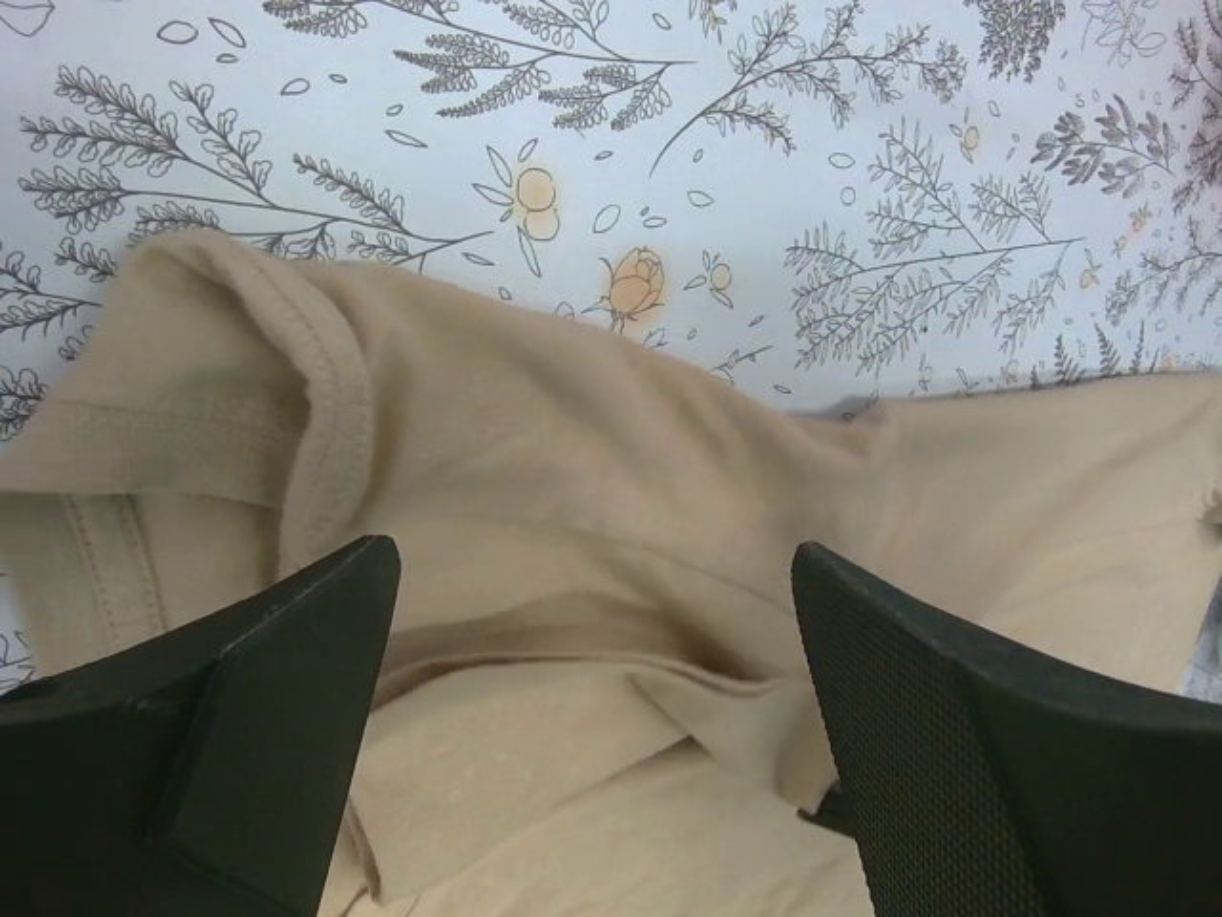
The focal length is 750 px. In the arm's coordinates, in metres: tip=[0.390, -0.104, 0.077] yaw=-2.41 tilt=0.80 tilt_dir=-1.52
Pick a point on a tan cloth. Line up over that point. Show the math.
Tan cloth: pixel (596, 744)
Going straight down, the gripper lands at: (481, 487)
Offset right in the image ≈ 0.032 m
Offset up in the image ≈ -0.088 m
Image right, in the arm's axes = (cos(yaw), sin(yaw)) = (cos(-2.41), sin(-2.41)) = (-0.744, -0.668)
Image up, in the arm's axes = (-sin(yaw), cos(yaw)) = (0.668, -0.744)
Move = offset right * image right + offset up * image up = 0.032 * (-0.744, -0.668) + (-0.088) * (0.668, -0.744) = (-0.083, 0.044) m
Target = tip + move = (0.390, -0.104) + (-0.083, 0.044) = (0.307, -0.060) m
Length of the move = sqrt((-0.083)^2 + 0.044^2) = 0.094 m
Lined up before moving (within 0.02 m)? 0.094 >= 0.02, so no
